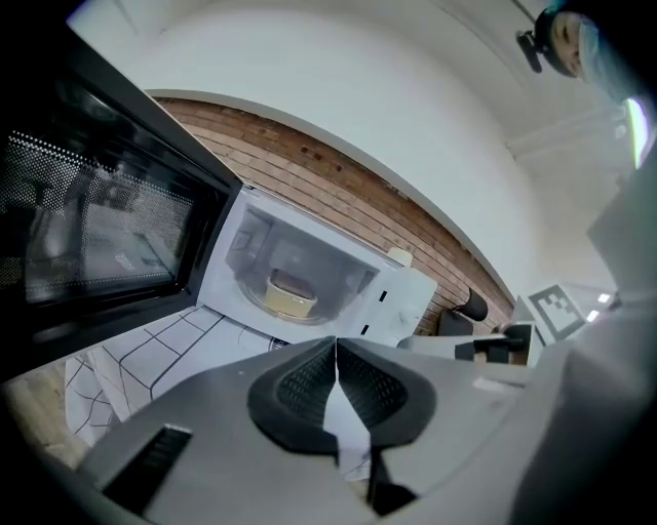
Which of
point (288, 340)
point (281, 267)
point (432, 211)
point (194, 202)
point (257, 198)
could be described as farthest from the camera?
point (432, 211)

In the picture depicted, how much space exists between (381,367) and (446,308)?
118.4cm

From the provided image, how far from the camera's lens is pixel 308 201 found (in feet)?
2.279

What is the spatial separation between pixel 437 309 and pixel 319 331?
95.7 cm

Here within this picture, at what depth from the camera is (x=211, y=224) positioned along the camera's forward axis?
19.8cm

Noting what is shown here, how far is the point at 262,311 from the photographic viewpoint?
0.274m

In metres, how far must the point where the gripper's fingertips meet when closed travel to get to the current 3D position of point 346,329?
0.218

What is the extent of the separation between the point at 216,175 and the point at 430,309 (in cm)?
115.4

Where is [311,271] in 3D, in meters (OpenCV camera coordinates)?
(-0.065, 0.032, 0.534)

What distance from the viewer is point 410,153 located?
60.8 centimetres

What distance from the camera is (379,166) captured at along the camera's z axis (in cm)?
62.5

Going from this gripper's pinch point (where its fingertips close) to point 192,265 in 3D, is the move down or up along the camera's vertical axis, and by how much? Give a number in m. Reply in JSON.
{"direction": "up", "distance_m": 0.049}

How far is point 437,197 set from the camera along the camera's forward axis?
0.662m

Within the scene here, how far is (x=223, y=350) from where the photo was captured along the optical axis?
0.646 feet

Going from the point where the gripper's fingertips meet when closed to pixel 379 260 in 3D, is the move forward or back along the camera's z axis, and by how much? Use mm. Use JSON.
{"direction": "forward", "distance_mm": 179}

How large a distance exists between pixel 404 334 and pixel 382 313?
0.068m

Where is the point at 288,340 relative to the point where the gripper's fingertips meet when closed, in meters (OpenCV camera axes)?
(-0.089, 0.102, 0.169)

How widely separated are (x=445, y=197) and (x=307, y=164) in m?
0.724

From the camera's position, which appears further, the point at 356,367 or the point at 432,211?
the point at 432,211

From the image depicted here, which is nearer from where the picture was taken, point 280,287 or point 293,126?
point 280,287

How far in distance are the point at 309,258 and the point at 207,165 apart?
0.415 m

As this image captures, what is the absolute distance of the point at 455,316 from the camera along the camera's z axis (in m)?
0.824

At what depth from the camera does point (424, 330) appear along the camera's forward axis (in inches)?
34.84

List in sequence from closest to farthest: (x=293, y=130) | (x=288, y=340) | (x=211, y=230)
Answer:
(x=211, y=230) < (x=288, y=340) < (x=293, y=130)

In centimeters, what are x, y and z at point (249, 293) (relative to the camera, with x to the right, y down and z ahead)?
(-17.1, 6.8, 30.4)

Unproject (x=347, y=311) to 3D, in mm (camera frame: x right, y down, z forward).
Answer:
(39, 114, 347)
